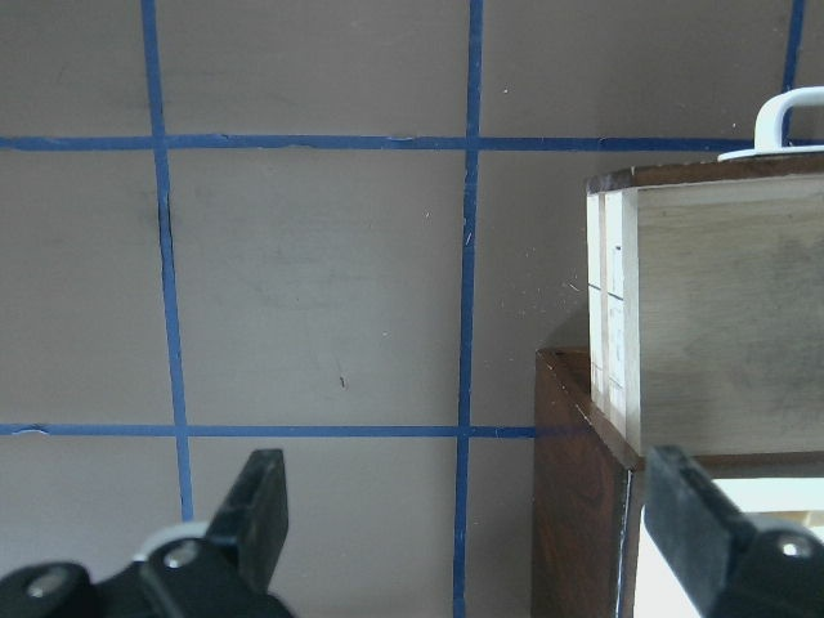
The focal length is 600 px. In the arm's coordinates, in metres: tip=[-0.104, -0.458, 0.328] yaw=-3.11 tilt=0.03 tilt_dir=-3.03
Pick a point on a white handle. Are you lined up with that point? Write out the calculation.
White handle: at (802, 97)
Going straight down, the gripper lands at: (434, 272)
Gap right in the image ≈ 0.188 m
Gap up in the image ≈ 0.111 m
Image right, in the arm's axes = (cos(yaw), sin(yaw)) = (cos(-3.11), sin(-3.11)) = (-1.000, -0.032)
Image up, in the arm's axes = (-sin(yaw), cos(yaw)) = (0.032, -1.000)
Move = gap right × image right + gap up × image up = 0.188 × (-1.000, -0.032) + 0.111 × (0.032, -1.000) = (-0.184, -0.117) m
New position = tip + move = (-0.104, -0.458) + (-0.184, -0.117) = (-0.288, -0.575) m
Distance to move = √((-0.184)² + (-0.117)²) = 0.218 m
Lined up (within 0.02 m)? 0.218 ≥ 0.02, so no
